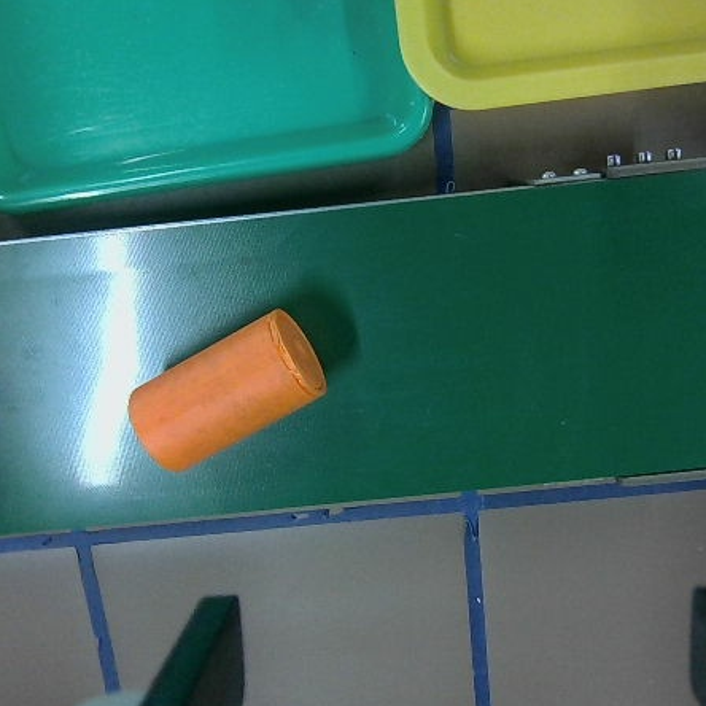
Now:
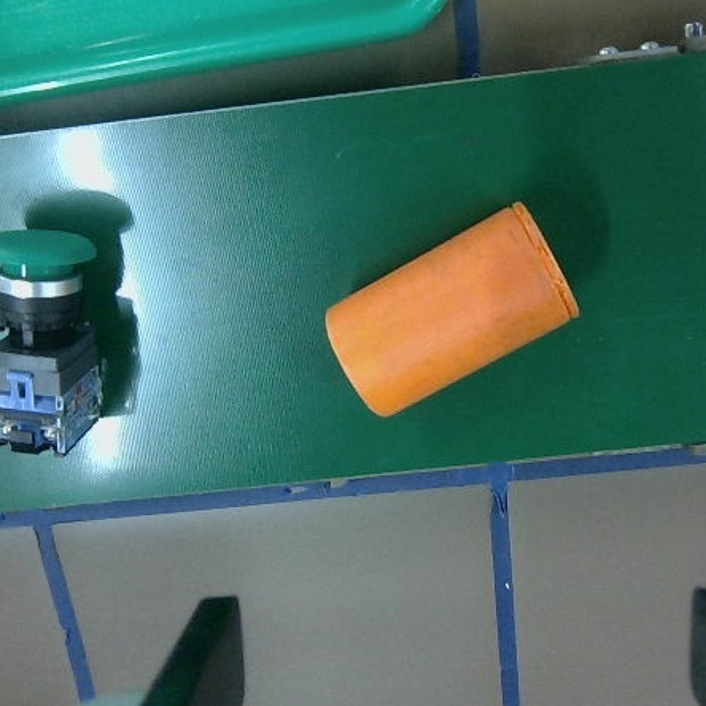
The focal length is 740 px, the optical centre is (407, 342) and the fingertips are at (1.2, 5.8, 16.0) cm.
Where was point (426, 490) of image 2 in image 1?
[410, 517]
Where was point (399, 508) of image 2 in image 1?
[387, 532]
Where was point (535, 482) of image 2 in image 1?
[501, 511]
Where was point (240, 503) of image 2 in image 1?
[253, 527]
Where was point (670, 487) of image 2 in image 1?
[613, 515]
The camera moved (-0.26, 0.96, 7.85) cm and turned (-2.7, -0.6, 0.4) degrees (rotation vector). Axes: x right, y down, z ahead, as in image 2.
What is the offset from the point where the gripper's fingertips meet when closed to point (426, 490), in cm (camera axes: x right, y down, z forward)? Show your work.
Match in image 1: (410, 517)
Lens distortion: small
Without the rotation = (410, 517) rotated by (2.7, 0.6, -0.4) degrees = (419, 481)
Disparity in y = 481 - 490 = -9 px, too small to triangulate
Estimated depth ≈ 38.8 cm
Right of the camera = (x - centre x) × depth / focal length = (426 - 407) × 38.8 / 740 = 1.0 cm
Down from the camera = (y - centre y) × depth / focal length = (490 - 342) × 38.8 / 740 = 7.8 cm
From the fingertips = (right, down, depth) - fingertips = (1.0, 7.8, 38.8) - (1.2, 5.8, 16.0) = (-0.2, 2.0, 22.8) cm
Is that point where the fingertips would close? no
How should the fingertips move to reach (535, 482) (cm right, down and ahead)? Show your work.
Match in image 1: (501, 511)
Lens distortion: small
Without the rotation = (501, 511) rotated by (2.7, 0.6, -0.4) degrees = (509, 474)
Disparity in x = 509 - 535 = -26 px
Pixels from centre = 509 - 407 = 102 px
Depth = (focal length × move right - pixels from centre × move ahead) / disparity = (740 × (-0.26) - 102 × 7.85) / (-26) = (-192.4 - 800.7) / (-26) = -993.1 / (-26) = 38.2 cm
Right of the camera = (x - centre x) × depth / focal length = (535 - 407) × 38.2 / 740 = 6.6 cm
Down from the camera = (y - centre y) × depth / focal length = (482 - 342) × 38.2 / 740 = 7.2 cm
From the fingertips = (right, down, depth) - fingertips = (6.6, 7.2, 38.2) - (1.2, 5.8, 16.0) = (5.4, 1.4, 22.2) cm
Is that point where the fingertips would close? no
